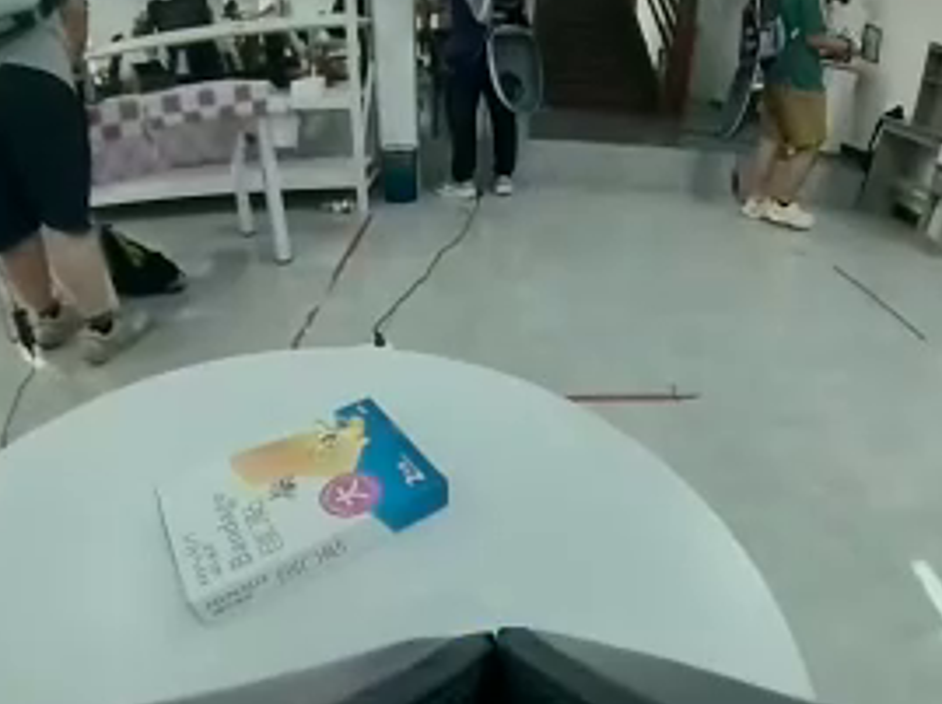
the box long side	13cm
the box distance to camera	23cm
